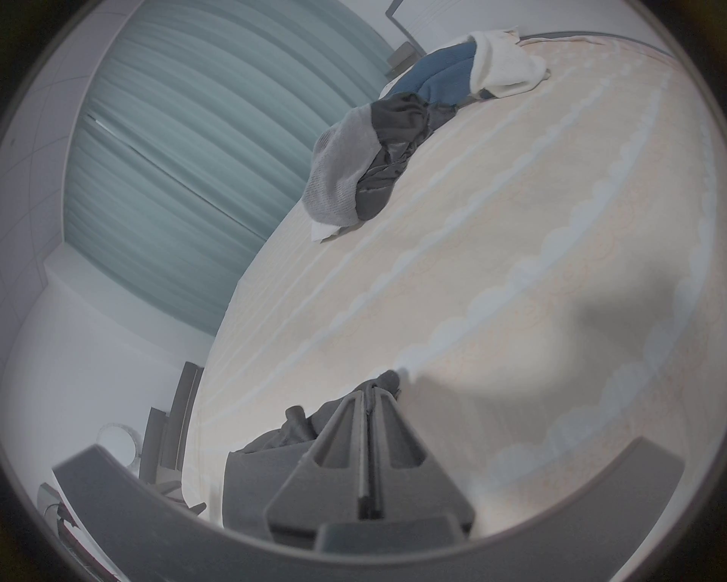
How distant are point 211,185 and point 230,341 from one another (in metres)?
1.311

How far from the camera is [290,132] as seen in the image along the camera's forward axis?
1038mm

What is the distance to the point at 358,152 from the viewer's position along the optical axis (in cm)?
23.6

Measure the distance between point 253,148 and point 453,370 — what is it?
1609mm

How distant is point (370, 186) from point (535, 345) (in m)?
0.244

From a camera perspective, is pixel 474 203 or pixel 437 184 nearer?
pixel 474 203

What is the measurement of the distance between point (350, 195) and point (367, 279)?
0.116 meters

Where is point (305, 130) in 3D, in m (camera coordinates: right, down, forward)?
(-0.383, -1.067, 1.052)

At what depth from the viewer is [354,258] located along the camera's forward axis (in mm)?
230

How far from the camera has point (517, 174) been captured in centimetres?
11.8

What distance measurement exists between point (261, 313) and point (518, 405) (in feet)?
1.522

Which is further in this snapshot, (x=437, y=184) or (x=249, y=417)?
(x=249, y=417)

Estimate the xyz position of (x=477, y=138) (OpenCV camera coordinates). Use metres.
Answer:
(0.135, -0.181, 0.175)

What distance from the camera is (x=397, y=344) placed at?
0.132 metres

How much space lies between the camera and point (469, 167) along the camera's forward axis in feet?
0.536

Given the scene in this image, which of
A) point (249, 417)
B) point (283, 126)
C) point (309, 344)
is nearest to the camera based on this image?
point (309, 344)

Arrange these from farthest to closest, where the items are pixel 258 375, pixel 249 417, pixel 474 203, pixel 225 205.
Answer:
pixel 225 205, pixel 258 375, pixel 249 417, pixel 474 203

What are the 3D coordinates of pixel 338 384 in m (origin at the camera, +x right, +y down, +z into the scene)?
(-0.020, 0.075, 0.150)

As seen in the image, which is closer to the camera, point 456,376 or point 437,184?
point 456,376

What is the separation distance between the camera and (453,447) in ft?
0.248

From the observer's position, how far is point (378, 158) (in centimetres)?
25.8

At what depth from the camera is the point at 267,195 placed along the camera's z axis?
128.9 centimetres

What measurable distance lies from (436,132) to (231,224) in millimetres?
1647
